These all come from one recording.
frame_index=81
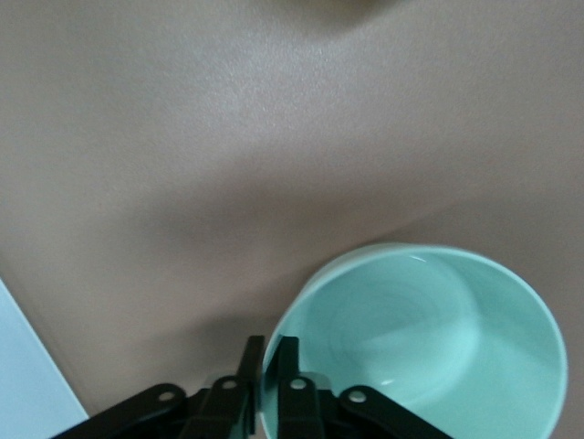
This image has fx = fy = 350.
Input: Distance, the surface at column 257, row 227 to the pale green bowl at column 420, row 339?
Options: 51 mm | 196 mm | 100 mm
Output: 100 mm
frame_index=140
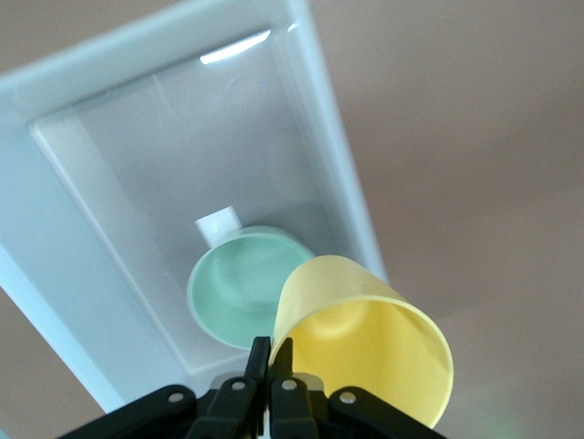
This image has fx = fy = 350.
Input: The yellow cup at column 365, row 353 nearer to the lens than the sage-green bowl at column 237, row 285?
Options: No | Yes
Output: Yes
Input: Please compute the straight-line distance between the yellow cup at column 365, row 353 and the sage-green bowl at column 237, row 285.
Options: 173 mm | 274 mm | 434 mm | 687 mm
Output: 173 mm
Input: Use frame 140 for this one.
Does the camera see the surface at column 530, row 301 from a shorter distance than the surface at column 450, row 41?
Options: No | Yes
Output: No
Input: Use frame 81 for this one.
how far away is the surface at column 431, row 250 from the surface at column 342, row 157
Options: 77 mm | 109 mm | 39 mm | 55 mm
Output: 55 mm
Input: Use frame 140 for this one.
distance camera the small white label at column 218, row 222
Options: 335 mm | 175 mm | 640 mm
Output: 335 mm
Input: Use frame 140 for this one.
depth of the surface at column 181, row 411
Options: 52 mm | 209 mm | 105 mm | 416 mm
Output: 105 mm
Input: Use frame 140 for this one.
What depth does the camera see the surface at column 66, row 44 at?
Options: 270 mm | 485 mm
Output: 270 mm
